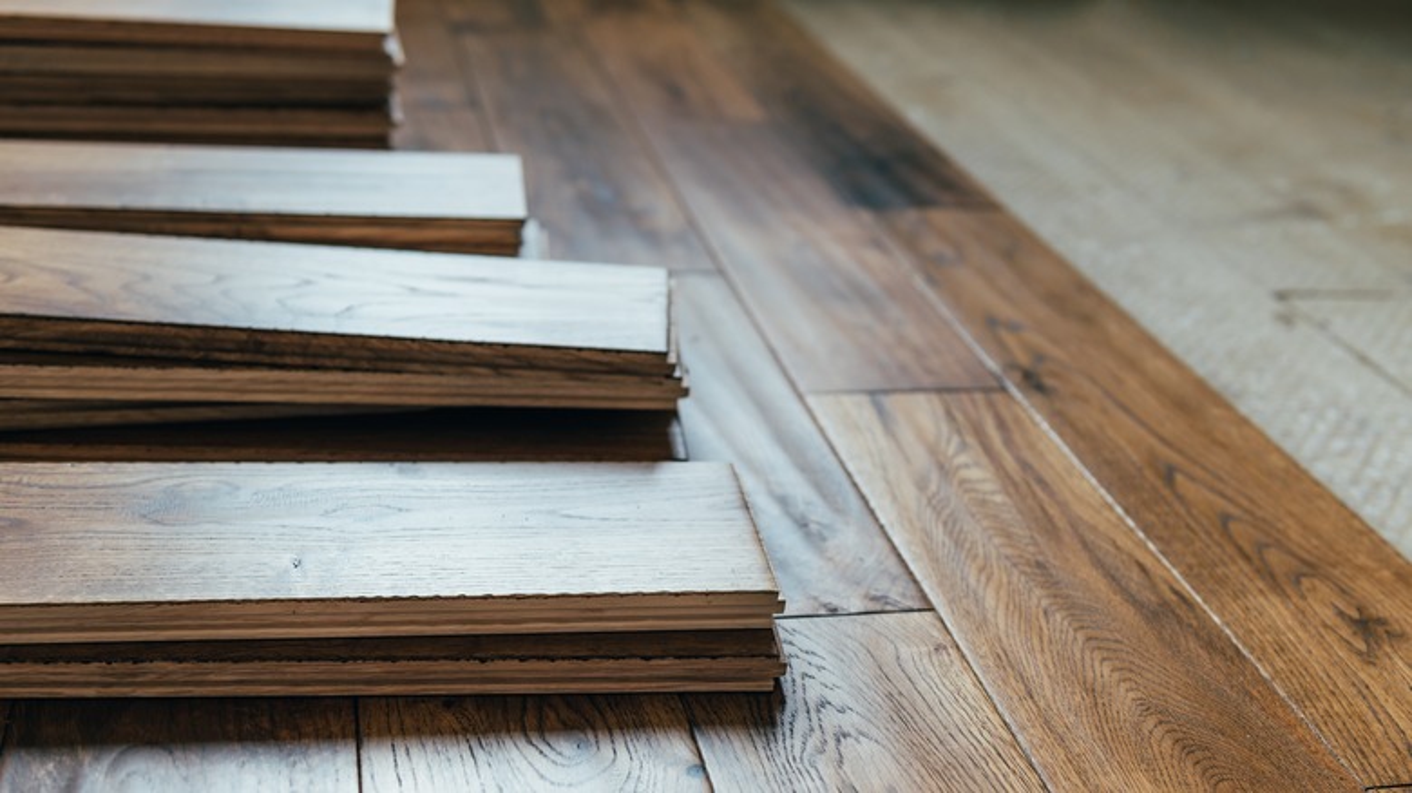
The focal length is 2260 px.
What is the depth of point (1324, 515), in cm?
115.5
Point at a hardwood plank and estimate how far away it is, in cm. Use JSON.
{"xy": [782, 462], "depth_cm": 114.3}
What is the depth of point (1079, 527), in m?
1.11
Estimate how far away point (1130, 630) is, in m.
1.04
